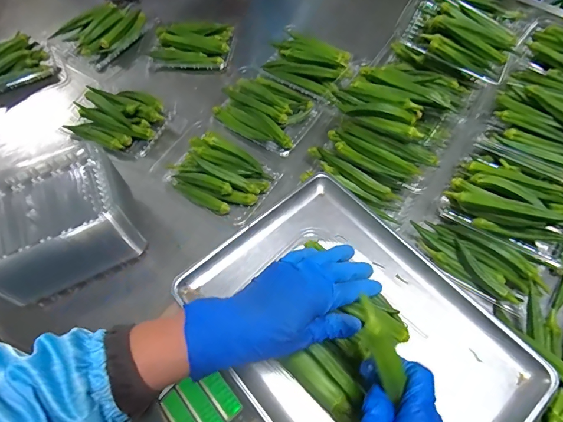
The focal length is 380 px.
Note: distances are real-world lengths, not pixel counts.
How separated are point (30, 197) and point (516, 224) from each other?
657 mm

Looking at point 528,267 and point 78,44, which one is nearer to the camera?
point 528,267

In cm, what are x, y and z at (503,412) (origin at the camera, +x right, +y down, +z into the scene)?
(21.3, 19.4, 36.1)

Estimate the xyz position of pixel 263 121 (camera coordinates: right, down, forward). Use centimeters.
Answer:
(-3.1, -15.6, 65.4)

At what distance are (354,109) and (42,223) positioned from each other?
465mm

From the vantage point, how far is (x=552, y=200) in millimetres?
499

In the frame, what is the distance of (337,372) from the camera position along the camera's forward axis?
353mm

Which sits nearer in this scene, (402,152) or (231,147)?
(402,152)

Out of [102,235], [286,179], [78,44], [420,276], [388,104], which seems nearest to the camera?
[420,276]

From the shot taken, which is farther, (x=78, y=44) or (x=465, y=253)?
(x=78, y=44)

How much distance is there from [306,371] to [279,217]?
18.3 centimetres

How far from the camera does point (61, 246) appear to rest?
46.7 cm

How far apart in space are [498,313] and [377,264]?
0.215 metres

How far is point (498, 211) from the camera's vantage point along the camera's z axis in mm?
498

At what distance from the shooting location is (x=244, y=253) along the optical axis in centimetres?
44.9

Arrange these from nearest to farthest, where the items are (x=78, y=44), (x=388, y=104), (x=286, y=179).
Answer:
(x=388, y=104), (x=286, y=179), (x=78, y=44)

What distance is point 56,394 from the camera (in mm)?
263

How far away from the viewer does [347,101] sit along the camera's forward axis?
23.01 inches

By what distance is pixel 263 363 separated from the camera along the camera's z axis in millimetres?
392

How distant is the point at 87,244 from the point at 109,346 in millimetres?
234

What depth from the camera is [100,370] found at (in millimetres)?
282

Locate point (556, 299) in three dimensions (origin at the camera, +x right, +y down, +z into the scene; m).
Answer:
(0.371, 0.120, 0.507)

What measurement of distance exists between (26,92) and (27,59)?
65mm
